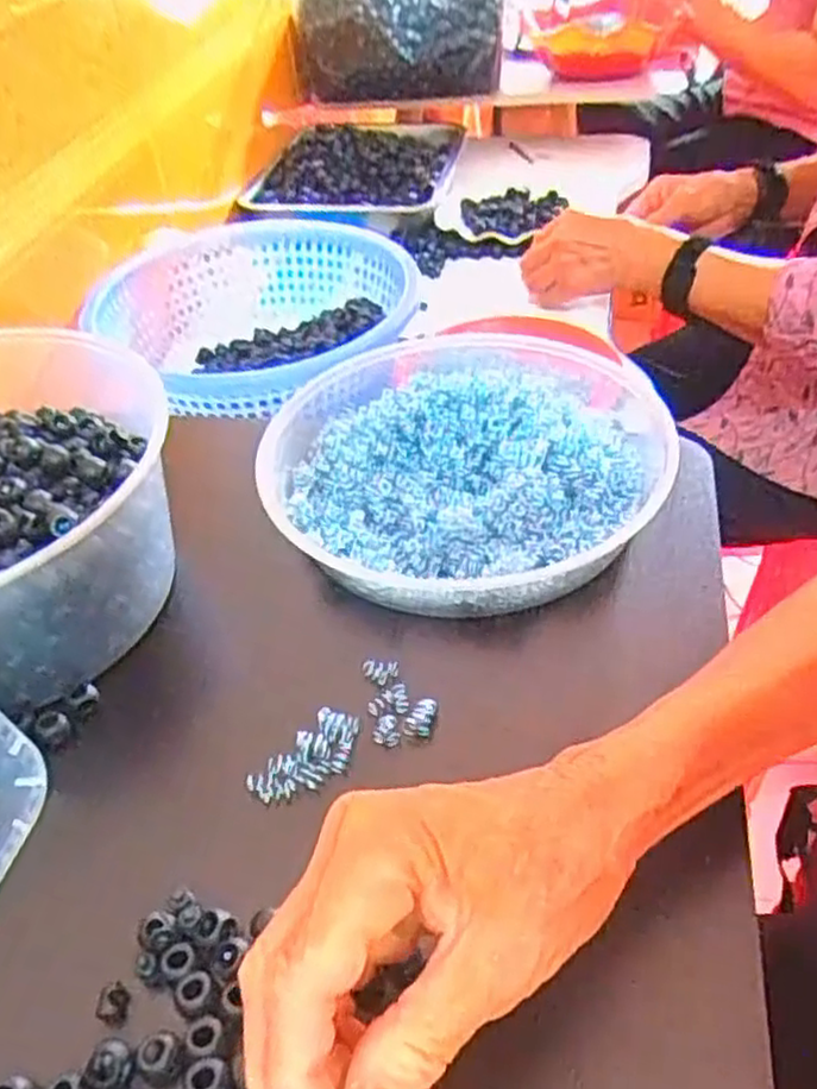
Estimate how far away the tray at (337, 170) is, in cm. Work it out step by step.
Edge pixels: (238, 206), (463, 136)
Actual size ≈ 29.2 cm
Size in pixels = √((463 - 238)² + (206 - 136)²) = 236 px
Focal length ≈ 820 px
Depth = focal length · actual size / size in pixels = 820 · 29.2 / 236 = 101.5 cm
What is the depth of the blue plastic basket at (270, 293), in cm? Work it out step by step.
Edge pixels: (170, 412), (416, 264)
Actual size ≈ 24.8 cm
Size in pixels = √((416 - 170)² + (412 - 264)²) = 287 px
Depth = focal length · actual size / size in pixels = 820 · 24.8 / 287 = 70.9 cm
